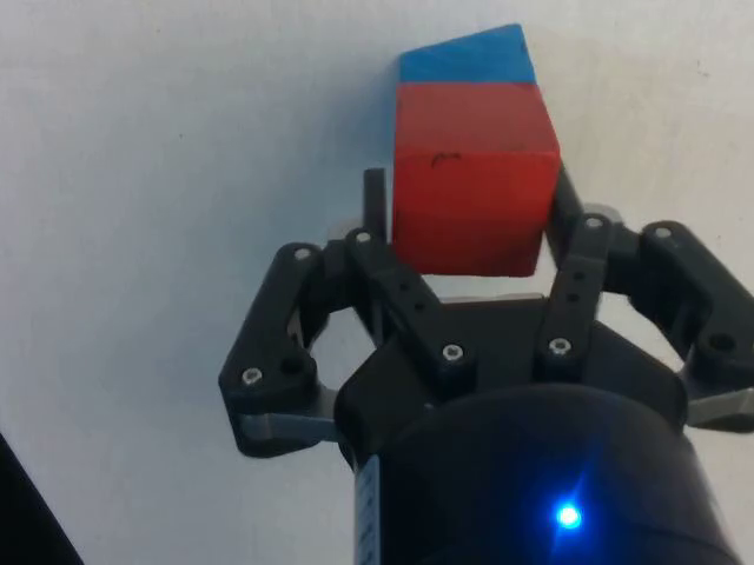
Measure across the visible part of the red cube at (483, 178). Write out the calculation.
True span ≈ 4.2 cm
Endpoints: (395, 176), (555, 181)
Span in pixels = √((555 − 395)² + (181 − 176)²) = 160 px
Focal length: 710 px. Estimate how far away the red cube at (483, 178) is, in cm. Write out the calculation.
Depth = focal length × true span ÷ span in pixels = 710 × 4.2 ÷ 160 = 18.6 cm
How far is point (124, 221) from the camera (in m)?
0.347
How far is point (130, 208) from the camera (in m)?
0.342
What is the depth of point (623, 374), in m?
0.136
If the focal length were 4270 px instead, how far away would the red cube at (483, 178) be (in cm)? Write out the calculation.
Depth = focal length × true span ÷ span in pixels = 4270 × 4.2 ÷ 160 = 112.1 cm
